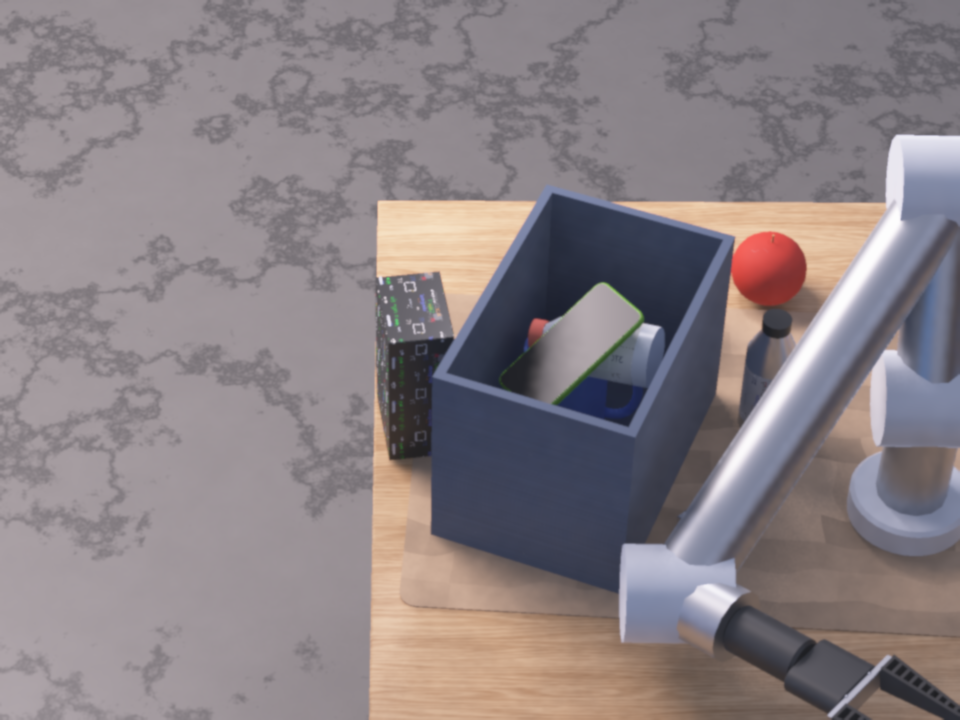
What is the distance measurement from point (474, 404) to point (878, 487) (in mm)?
435

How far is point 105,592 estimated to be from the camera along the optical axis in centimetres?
333.8

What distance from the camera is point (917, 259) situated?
2.320 metres

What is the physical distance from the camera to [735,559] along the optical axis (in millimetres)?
2320

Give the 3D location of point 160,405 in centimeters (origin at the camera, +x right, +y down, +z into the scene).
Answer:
(-45.4, 6.5, 358.7)

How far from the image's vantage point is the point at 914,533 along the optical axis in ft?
8.112

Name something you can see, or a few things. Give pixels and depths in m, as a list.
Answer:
- phone (573, 346): 2.451 m

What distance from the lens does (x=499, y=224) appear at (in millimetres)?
2841

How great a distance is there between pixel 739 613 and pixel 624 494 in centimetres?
16.1

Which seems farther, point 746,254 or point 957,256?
point 746,254

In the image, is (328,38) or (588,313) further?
(328,38)

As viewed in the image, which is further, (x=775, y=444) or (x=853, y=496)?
(x=853, y=496)

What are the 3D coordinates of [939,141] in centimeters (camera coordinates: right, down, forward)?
(42.4, -20.2, 233.1)

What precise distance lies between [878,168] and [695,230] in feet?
5.113

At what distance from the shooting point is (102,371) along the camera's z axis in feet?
11.922

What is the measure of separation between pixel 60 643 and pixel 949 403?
1.371 meters

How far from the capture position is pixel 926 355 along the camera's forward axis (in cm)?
237.5

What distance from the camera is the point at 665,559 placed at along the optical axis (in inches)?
91.11
